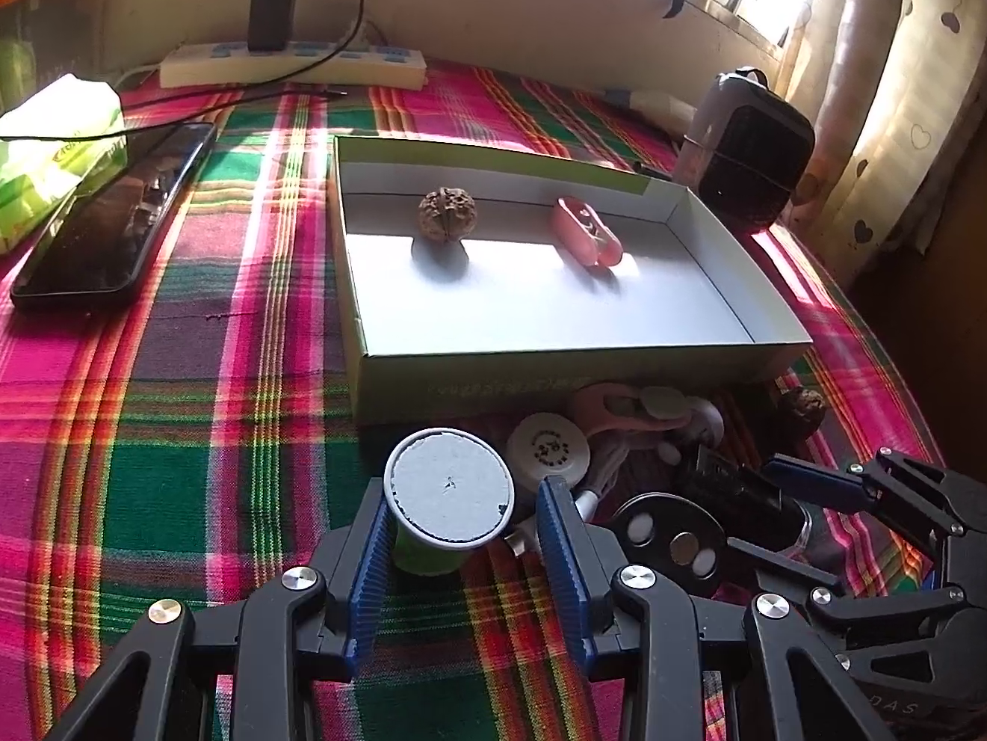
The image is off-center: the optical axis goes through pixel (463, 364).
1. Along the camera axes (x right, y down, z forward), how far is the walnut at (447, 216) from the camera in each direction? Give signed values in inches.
[-0.3, -2.8, 8.0]
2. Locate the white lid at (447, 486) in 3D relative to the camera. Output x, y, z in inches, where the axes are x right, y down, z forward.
[-0.2, 1.1, 4.4]
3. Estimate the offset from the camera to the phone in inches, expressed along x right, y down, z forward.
[-6.8, -2.2, 6.2]
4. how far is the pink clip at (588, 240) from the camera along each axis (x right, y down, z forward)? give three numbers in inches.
[2.6, -2.7, 9.1]
